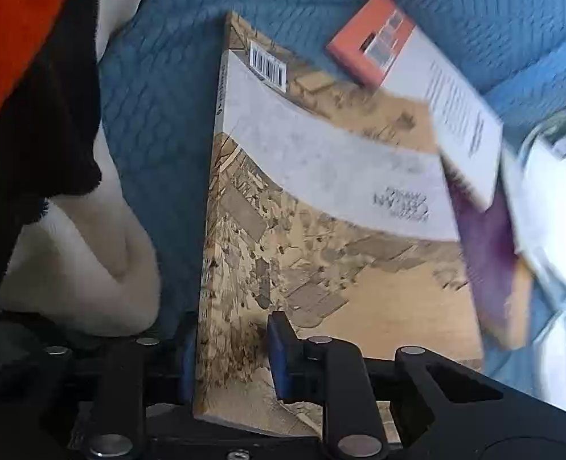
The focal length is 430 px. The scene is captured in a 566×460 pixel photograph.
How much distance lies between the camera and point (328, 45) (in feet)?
1.107

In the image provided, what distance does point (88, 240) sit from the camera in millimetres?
155

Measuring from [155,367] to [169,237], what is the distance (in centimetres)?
14.6

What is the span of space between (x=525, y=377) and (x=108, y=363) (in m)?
0.478

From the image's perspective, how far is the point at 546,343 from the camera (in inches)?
18.06

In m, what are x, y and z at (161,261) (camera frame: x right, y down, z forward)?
(-0.066, 0.017, 0.228)

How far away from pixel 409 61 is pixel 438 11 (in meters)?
0.091

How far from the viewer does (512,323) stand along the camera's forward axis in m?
0.414

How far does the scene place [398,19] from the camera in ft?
1.287

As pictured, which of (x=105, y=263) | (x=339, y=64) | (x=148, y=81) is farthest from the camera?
(x=339, y=64)

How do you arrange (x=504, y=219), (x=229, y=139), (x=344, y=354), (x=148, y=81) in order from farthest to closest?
1. (x=504, y=219)
2. (x=148, y=81)
3. (x=229, y=139)
4. (x=344, y=354)

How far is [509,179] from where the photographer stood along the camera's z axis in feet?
1.557

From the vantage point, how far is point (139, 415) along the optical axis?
68 millimetres

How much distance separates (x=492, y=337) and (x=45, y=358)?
0.408 m

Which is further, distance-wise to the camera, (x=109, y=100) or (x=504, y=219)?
(x=504, y=219)

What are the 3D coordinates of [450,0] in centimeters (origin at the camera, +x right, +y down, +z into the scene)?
(18.4, -24.1, 38.9)

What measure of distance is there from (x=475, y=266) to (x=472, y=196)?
0.222 ft

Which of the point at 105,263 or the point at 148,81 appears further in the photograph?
the point at 148,81

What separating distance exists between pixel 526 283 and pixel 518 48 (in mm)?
266

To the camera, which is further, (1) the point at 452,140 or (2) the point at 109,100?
(1) the point at 452,140

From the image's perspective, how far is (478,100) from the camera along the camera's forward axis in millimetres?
436

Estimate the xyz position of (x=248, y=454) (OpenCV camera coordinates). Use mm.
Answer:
(-5, 35, 62)

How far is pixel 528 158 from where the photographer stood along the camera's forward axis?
1.705 feet
